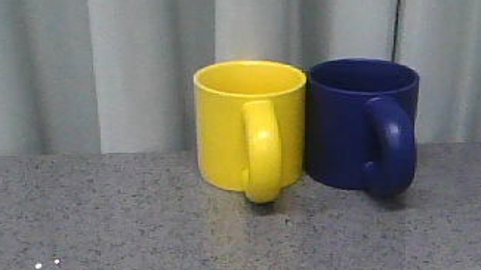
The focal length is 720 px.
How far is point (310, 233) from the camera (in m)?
0.52
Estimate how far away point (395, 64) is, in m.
0.60
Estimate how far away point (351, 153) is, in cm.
56.1
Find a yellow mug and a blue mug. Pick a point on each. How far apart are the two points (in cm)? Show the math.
Yellow mug: pixel (250, 101), depth ≈ 53.0 cm
Blue mug: pixel (361, 98), depth ≈ 53.5 cm
Offset across the image ≈ 8.2 cm
Depth offset = 53.5 − 53.0 = 0.5 cm
Total distance = √(offset across the image² + depth offset²) = √(8.2² + 0.5²) = 8.2 cm
